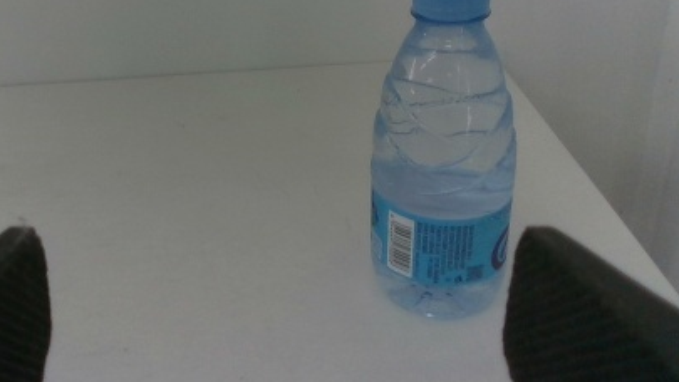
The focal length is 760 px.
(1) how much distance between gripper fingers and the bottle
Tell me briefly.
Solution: roughly 232mm
